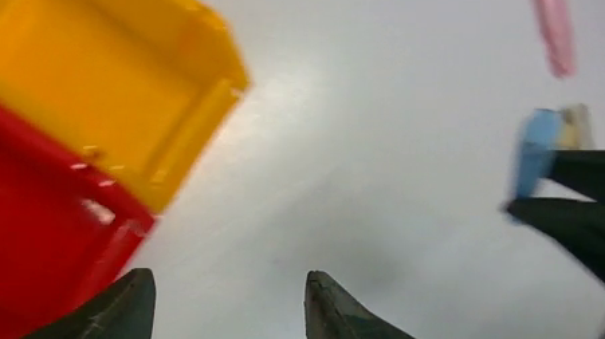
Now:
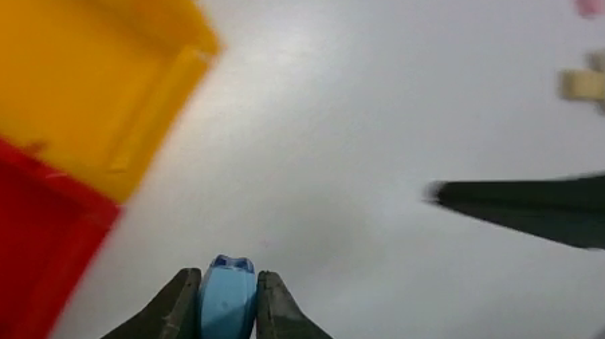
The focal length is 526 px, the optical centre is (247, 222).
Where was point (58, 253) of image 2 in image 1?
[99, 255]
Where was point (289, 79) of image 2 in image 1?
[304, 115]
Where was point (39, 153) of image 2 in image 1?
[95, 160]
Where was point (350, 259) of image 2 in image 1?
[354, 278]
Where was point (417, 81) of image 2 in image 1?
[415, 123]
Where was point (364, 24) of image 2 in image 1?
[370, 72]
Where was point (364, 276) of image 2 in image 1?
[365, 295]
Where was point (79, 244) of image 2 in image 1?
[119, 247]
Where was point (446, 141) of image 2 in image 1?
[439, 177]
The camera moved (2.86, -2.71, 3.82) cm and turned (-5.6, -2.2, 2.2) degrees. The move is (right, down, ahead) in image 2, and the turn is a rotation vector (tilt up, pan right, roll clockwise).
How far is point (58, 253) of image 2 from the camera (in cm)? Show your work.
In image 1: (99, 255)
Lens distortion: small
Without the rotation = (99, 255) rotated by (5.6, 2.2, -2.2) degrees = (121, 209)
Shift in x = 121 - 58 = 63 px
Pixels from centre = 121 - 247 = -126 px
Depth = (focal length * move right - pixels from centre * move ahead) / shift = (526 * 2.86 - (-126) * 3.82) / 63 = (1504.36 - (-481.32)) / 63 = 1985.68 / 63 = 31.5 cm
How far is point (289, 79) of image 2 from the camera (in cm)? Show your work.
In image 1: (304, 115)
Lens distortion: small
Without the rotation = (304, 115) rotated by (5.6, 2.2, -2.2) degrees = (321, 57)
Shift in x = 321 - 289 = 32 px
Pixels from centre = 321 - 247 = 74 px
Depth = (focal length * move right - pixels from centre * move ahead) / shift = (526 * 2.86 - 74 * 3.82) / 32 = (1504.36 - 282.68) / 32 = 1221.68 / 32 = 38.2 cm
